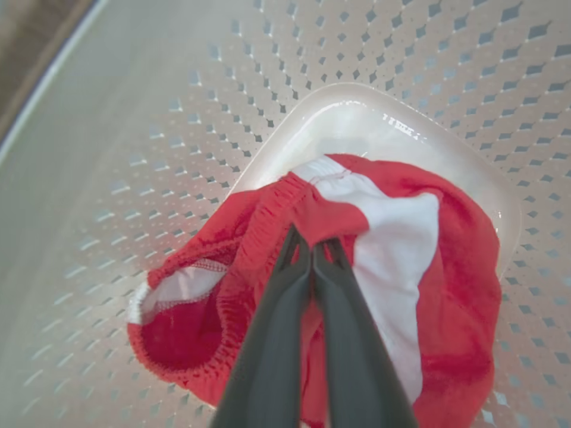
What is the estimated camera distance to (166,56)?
0.354 ft

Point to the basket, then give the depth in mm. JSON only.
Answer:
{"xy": [118, 137], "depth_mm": 117}

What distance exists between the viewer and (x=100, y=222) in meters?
0.140

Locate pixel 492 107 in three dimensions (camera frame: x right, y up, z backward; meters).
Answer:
(0.105, 0.054, -0.133)

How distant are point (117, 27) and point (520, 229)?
22.0 centimetres

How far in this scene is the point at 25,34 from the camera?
0.242 ft

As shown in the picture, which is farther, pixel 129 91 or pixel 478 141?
pixel 478 141

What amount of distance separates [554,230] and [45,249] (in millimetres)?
241

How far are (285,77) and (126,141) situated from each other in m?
0.093

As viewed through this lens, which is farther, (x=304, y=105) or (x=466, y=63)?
(x=304, y=105)

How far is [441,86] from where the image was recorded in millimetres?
144

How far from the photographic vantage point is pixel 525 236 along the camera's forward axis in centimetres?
15.9

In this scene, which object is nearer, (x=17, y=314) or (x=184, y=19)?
(x=184, y=19)

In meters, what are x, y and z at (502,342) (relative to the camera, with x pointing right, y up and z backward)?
(0.121, -0.072, -0.147)

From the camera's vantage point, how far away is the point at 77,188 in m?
0.118

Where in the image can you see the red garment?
[463, 273]

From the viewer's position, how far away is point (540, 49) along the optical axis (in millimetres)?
94

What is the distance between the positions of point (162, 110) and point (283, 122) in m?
0.087

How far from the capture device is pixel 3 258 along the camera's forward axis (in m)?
0.107
